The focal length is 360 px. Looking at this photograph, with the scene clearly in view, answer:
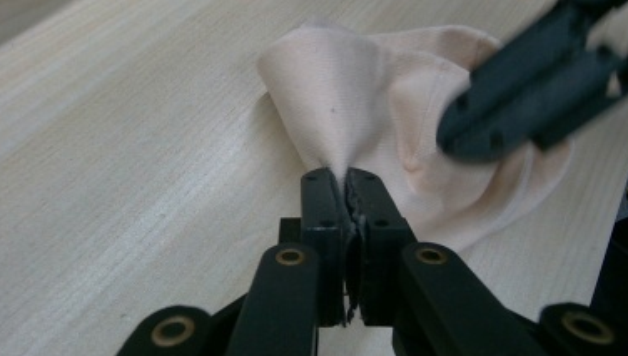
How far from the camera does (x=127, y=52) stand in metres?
0.131

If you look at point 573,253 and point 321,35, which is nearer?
point 321,35

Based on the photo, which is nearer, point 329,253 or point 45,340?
point 329,253

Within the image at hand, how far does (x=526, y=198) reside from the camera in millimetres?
150

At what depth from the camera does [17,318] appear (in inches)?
3.77

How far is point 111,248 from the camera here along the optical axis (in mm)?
107

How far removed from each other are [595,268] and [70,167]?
196 mm

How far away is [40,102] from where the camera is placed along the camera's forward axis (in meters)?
0.117

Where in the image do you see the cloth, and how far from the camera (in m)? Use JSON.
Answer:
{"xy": [356, 114], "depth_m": 0.105}

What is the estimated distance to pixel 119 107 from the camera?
123 millimetres

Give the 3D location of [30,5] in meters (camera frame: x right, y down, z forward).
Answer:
(-0.103, -0.063, 0.129)

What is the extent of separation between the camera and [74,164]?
11.3 centimetres

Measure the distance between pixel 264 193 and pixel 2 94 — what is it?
0.091 meters

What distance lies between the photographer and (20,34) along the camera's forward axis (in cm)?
12.4

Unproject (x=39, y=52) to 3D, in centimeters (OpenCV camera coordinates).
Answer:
(-9.6, -4.4, 12.3)

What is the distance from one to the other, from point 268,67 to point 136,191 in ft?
0.189

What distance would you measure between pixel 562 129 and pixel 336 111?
0.054 meters

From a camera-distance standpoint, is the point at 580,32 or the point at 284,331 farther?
the point at 580,32
